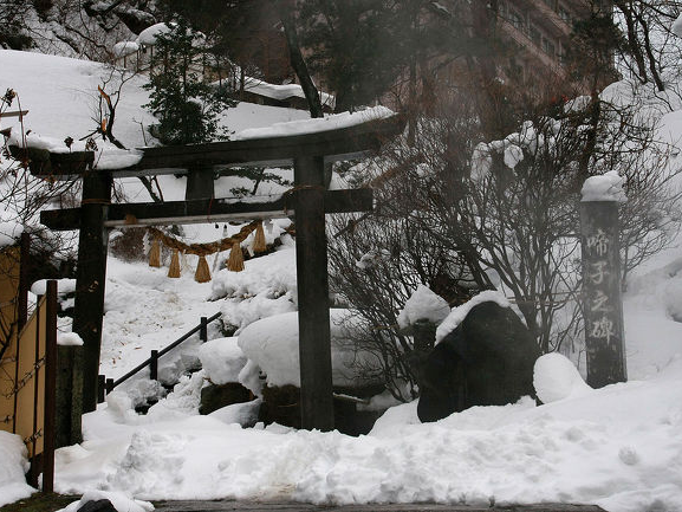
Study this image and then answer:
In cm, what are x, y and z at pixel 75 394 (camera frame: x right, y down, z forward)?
(-321, 167, 858)

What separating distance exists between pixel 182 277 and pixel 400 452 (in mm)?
19848

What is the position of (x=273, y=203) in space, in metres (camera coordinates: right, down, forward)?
(-0.93, -0.72, 9.83)

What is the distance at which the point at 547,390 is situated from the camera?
6.67 m

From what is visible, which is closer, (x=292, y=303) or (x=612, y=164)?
(x=612, y=164)

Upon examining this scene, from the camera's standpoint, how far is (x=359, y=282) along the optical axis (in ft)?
35.4

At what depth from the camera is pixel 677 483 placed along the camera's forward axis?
13.6ft

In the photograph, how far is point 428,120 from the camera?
373 inches

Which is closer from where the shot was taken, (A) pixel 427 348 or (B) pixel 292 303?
(A) pixel 427 348

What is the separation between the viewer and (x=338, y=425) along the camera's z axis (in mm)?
11219

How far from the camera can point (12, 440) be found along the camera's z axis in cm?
708

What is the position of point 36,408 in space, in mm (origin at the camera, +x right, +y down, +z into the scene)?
(-2971, 1486, 6912)

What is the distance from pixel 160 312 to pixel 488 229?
14.9 m

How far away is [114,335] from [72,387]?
12441 mm

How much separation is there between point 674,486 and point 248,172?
22.5m

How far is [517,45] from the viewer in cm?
2175

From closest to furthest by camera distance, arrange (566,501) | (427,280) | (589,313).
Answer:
(566,501) < (589,313) < (427,280)

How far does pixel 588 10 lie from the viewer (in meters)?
24.9

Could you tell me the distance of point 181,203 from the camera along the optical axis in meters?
10.1

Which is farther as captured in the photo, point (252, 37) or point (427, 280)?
point (252, 37)

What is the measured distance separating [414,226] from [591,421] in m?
5.14

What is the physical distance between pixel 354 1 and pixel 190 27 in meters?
8.13

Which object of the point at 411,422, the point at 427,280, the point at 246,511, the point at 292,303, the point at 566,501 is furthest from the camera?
the point at 292,303
